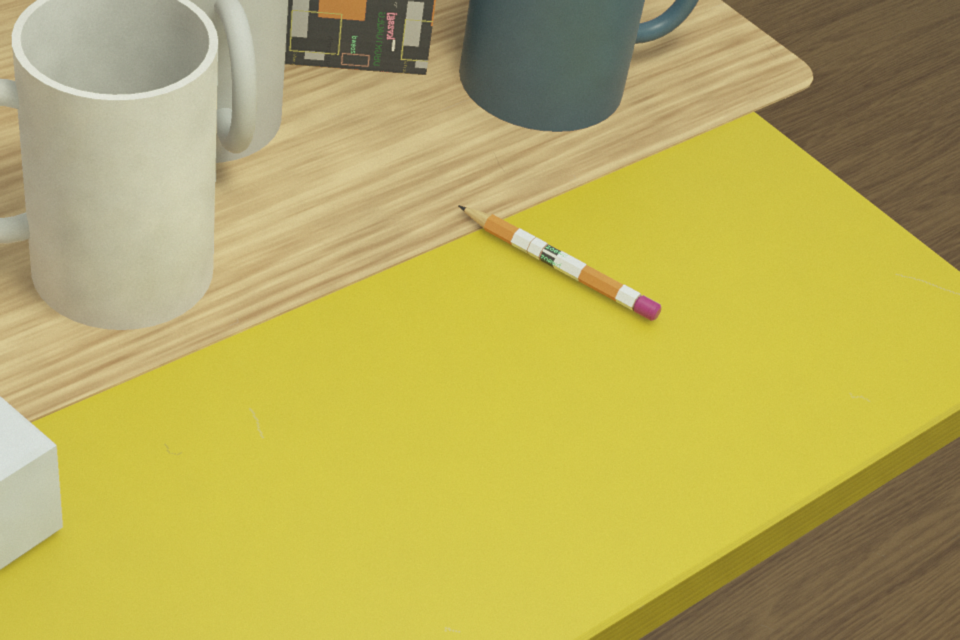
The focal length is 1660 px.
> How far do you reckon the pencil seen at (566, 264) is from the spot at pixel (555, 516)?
Somewhere around 13.0 cm.
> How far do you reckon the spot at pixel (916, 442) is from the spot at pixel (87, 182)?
Somewhere around 34.1 cm.
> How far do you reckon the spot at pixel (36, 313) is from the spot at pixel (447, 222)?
Somewhere around 17.8 cm.
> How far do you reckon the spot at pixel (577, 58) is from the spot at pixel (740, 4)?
Somewhere around 156.1 cm.
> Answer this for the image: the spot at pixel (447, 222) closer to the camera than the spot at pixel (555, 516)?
No
